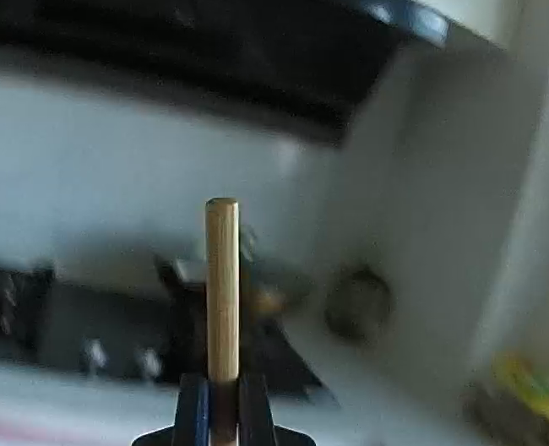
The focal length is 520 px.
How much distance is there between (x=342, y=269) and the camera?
1.37 meters

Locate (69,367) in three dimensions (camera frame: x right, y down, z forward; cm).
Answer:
(-30.8, 21.8, 72.4)

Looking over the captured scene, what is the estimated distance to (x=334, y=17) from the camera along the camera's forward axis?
995mm

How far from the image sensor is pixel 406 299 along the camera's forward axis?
1.18 meters

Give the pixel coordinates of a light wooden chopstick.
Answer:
[222,289]

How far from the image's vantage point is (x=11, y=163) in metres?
1.05

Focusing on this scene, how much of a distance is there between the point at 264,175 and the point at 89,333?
58.8cm

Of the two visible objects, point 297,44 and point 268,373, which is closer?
point 268,373

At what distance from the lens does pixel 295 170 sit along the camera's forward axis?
128.5 centimetres

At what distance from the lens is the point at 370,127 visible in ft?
4.36

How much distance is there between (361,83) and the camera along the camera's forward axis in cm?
111.5

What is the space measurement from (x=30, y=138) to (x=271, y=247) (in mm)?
634

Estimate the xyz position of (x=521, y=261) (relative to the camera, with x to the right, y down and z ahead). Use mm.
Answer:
(489, 68, 945)

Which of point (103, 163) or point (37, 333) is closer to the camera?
point (37, 333)

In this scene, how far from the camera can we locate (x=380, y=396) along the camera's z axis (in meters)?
0.96

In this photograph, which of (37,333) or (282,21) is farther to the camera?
(282,21)

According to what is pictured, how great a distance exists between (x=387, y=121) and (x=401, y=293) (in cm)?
45.4

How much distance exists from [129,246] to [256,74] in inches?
19.13
